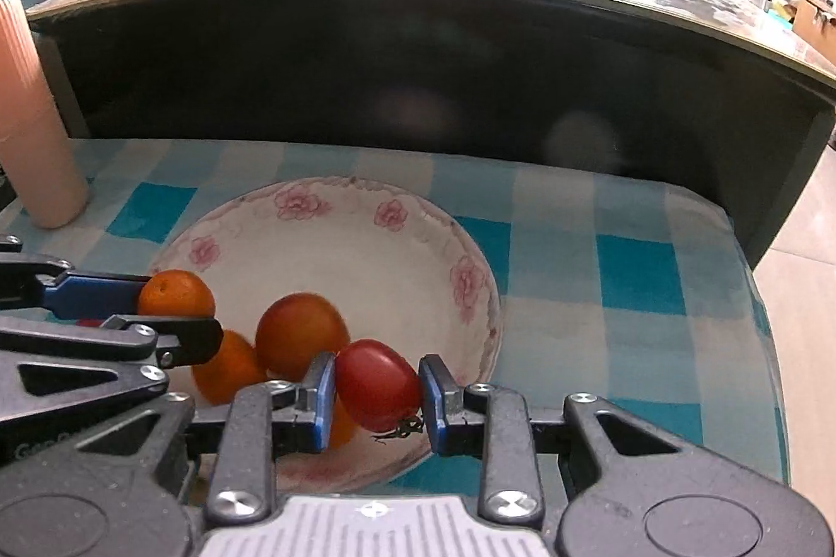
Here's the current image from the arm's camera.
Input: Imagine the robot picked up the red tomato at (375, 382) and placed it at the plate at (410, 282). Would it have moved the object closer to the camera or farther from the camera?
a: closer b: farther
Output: b
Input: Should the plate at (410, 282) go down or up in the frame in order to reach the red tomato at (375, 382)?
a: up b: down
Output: b
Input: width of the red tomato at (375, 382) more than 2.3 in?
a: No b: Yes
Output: a
